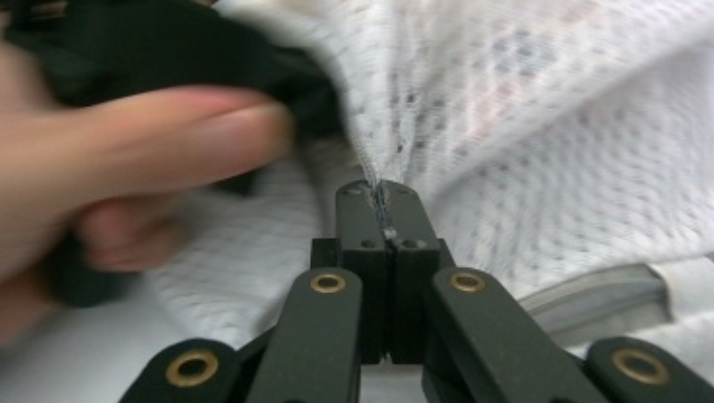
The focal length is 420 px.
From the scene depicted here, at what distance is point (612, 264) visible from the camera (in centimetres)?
12.0

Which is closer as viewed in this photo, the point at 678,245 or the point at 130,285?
the point at 678,245

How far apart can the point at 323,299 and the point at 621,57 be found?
132mm

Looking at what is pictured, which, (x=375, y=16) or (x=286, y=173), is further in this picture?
(x=286, y=173)

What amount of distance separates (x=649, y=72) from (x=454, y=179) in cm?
10.0

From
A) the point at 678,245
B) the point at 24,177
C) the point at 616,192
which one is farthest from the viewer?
the point at 616,192

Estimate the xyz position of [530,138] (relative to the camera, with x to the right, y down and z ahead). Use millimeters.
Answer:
(61, -22, 150)

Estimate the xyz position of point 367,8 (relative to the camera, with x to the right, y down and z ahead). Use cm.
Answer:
(0.3, -6.3, 13.7)

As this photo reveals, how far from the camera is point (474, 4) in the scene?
0.152m

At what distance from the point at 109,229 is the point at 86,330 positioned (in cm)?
6.5

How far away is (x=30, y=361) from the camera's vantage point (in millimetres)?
151

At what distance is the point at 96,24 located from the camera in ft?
0.320

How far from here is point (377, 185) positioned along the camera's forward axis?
0.119 meters

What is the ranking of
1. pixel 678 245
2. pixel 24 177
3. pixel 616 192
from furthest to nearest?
pixel 616 192, pixel 678 245, pixel 24 177

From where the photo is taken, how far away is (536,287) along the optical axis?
0.396ft

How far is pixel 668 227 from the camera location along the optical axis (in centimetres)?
13.0

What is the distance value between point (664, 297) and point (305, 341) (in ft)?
0.311

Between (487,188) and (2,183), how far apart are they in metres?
0.135

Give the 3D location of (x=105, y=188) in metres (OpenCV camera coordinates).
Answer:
(-0.061, -0.003, 0.100)

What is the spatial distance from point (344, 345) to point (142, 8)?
92mm

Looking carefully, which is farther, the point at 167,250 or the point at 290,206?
the point at 290,206

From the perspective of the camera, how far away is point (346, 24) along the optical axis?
0.140m

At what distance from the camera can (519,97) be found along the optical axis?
0.439 feet
